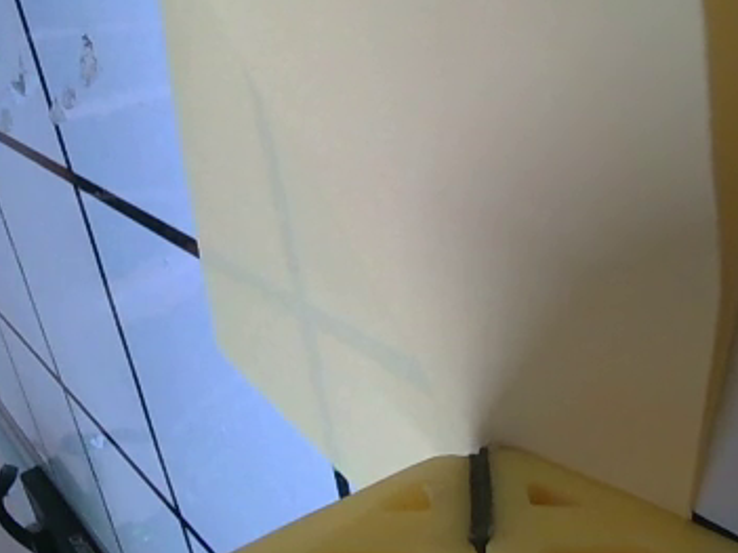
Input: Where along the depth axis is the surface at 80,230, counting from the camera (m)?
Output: I'd say 0.210 meters.
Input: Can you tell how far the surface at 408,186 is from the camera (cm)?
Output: It's roughly 8.6 centimeters from the lens.
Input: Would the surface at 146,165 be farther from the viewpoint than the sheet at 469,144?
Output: yes
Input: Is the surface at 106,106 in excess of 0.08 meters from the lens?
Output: yes
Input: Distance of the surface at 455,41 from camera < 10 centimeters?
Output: yes
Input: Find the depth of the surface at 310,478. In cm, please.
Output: Around 14.7 centimeters.
